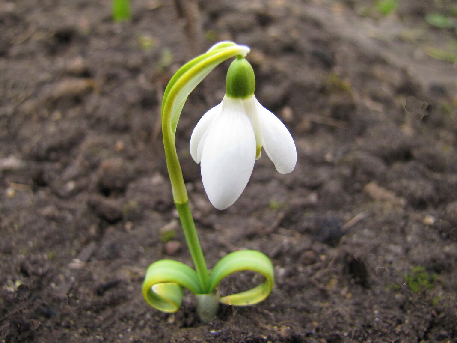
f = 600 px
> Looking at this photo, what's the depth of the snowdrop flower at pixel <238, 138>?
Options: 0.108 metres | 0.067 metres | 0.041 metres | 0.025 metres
0.108 metres
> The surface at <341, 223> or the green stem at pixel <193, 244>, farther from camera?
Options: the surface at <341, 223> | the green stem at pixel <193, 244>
the surface at <341, 223>
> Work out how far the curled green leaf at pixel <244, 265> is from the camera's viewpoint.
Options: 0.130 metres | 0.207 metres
0.130 metres
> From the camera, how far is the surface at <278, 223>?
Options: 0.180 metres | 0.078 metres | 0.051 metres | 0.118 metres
0.180 metres
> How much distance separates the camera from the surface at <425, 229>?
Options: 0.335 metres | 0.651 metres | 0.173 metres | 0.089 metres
0.173 metres
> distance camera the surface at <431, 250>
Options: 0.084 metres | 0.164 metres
0.164 metres
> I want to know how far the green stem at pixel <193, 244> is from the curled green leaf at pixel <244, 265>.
0.012 metres
